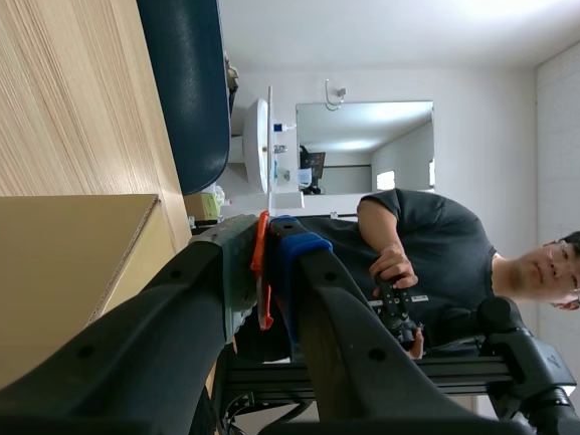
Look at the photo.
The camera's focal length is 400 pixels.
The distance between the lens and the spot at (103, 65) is 36.6 cm.
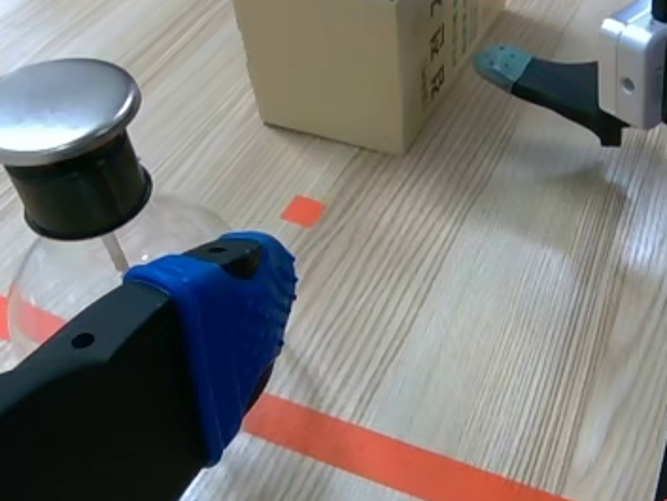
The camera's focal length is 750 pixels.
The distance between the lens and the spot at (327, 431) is 31.8 cm.
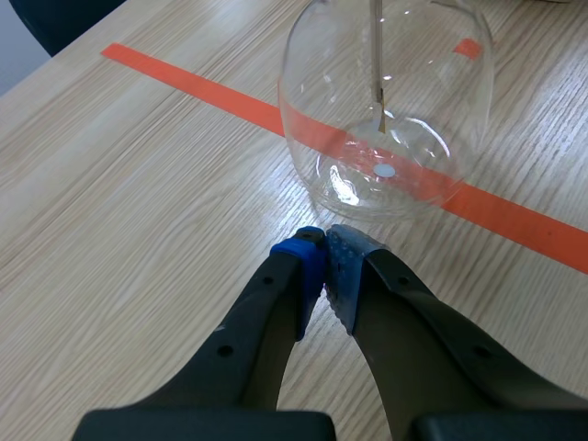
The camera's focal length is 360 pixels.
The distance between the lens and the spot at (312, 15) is 30.1 cm.
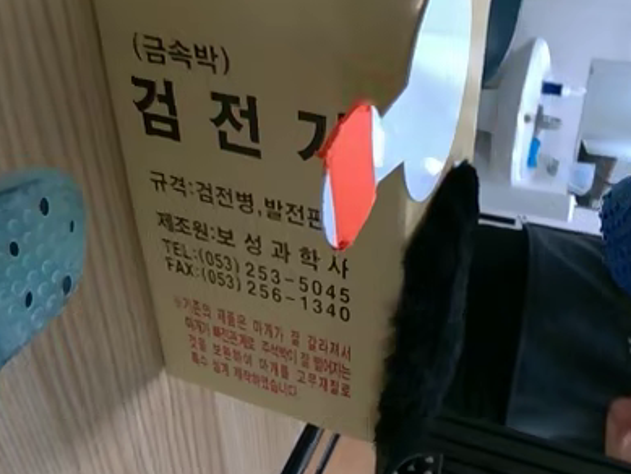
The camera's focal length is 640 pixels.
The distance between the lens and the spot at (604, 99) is 260.3 cm.
